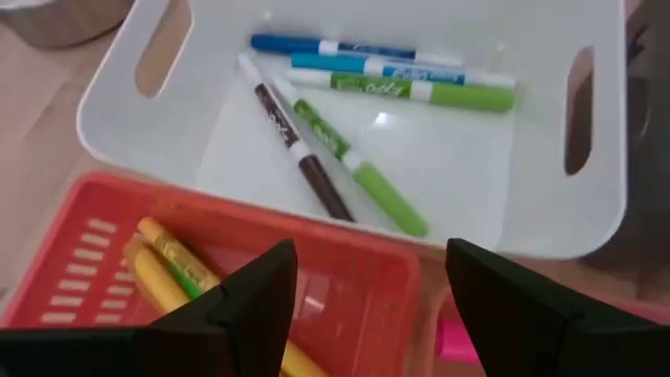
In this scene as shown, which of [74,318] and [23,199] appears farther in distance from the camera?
[23,199]

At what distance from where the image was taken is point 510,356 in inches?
2.90

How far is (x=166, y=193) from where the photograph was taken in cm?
14.7

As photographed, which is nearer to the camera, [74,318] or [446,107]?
[74,318]

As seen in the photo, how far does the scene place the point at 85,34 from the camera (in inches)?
9.65

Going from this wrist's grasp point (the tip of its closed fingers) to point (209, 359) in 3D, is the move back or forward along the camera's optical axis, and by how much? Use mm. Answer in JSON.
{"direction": "back", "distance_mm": 58}

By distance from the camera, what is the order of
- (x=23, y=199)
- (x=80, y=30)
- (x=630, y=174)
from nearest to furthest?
(x=630, y=174) → (x=23, y=199) → (x=80, y=30)

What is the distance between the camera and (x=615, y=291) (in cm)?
16.5

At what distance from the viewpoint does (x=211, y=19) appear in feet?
0.62

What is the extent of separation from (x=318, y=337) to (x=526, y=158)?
140 mm

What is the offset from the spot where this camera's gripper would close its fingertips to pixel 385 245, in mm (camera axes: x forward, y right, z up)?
(19, 8, -1)

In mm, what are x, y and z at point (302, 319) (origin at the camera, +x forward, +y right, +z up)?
(170, -18, -65)

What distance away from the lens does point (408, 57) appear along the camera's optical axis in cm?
20.8

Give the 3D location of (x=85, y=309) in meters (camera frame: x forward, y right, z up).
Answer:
(0.158, -0.119, -0.055)

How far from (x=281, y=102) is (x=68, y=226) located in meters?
0.13

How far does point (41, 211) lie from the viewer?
0.21 meters

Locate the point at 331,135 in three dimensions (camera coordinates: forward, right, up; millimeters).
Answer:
(199, -4, 33)

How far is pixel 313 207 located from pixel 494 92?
0.404ft

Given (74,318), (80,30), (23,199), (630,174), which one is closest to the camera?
(74,318)

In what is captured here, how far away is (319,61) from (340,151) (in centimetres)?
6.0

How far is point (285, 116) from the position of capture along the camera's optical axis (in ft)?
0.66

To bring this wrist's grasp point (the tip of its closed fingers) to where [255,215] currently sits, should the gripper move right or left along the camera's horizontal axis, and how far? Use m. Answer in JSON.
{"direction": "left", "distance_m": 0.044}

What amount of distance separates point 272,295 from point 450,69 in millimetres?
175

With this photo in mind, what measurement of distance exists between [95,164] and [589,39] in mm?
275

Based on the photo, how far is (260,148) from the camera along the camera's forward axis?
0.20m

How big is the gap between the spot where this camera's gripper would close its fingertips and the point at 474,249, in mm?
32
